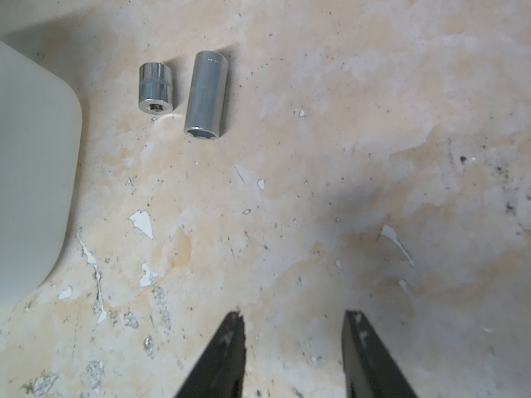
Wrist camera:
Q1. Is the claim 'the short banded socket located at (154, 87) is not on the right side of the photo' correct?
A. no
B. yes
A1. B. yes

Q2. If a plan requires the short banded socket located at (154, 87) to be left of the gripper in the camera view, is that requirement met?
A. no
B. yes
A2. B. yes

